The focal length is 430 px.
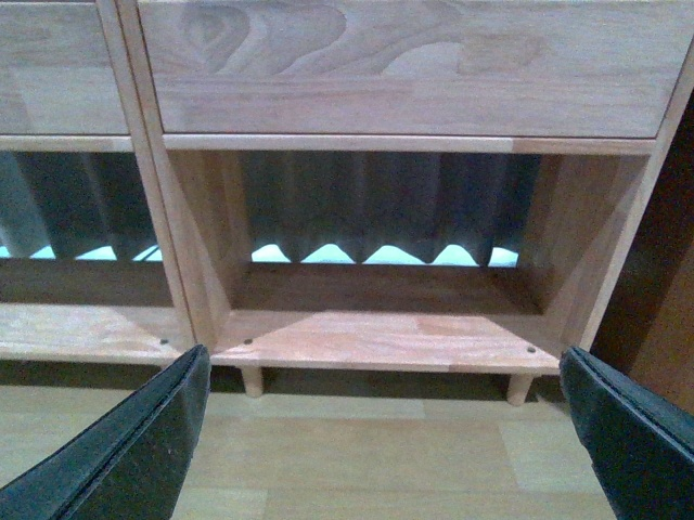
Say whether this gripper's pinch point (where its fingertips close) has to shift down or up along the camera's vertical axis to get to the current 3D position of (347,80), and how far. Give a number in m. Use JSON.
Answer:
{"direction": "up", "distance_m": 0.207}

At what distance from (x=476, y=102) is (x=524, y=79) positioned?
50 millimetres

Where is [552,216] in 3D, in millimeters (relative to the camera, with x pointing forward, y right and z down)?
(698, 333, -80)

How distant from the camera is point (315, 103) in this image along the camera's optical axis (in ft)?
1.45

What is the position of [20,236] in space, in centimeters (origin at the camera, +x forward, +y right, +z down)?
(84.6, -64.8, -5.7)

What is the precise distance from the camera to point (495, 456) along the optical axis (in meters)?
0.68

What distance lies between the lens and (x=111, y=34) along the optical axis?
415 mm

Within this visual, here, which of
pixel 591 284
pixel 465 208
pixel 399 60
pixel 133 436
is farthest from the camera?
pixel 465 208

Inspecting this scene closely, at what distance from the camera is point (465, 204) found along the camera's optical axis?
828mm

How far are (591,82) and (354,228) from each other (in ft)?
1.64

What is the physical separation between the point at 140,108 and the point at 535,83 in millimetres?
406

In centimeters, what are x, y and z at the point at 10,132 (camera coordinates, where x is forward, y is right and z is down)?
(47.2, -37.2, -14.7)

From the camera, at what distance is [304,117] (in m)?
0.45

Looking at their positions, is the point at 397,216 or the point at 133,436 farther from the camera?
the point at 397,216

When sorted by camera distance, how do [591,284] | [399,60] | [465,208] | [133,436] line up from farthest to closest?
1. [465,208]
2. [591,284]
3. [399,60]
4. [133,436]

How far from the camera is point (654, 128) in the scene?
44.9 cm

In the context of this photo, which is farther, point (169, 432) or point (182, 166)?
point (182, 166)

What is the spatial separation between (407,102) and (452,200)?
1.377 feet

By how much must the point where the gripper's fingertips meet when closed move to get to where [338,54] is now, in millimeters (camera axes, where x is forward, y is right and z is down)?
(317, -16, -227)

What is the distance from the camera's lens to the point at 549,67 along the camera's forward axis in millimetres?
421

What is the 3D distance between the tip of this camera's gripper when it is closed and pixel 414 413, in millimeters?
700

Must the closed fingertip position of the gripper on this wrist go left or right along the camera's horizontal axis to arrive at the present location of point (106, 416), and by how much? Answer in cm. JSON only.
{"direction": "left", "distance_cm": 5.0}

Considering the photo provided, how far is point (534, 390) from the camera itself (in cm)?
79.7

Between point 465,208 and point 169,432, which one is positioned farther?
point 465,208

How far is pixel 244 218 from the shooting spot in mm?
796

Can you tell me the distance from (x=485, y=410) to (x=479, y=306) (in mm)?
183

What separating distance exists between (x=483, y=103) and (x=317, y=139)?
17.4cm
